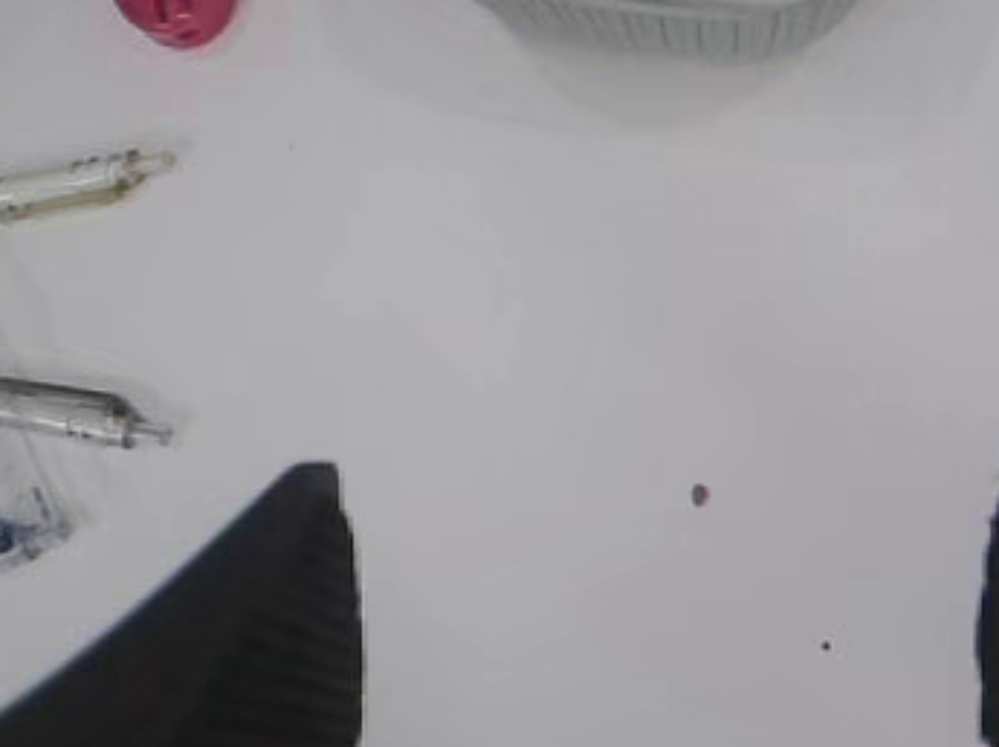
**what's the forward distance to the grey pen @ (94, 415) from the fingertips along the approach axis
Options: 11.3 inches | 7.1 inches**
11.3 inches

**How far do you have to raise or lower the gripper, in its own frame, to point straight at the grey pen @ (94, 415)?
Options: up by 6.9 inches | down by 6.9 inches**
down by 6.9 inches

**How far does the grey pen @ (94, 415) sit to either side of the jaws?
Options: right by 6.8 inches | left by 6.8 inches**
left by 6.8 inches

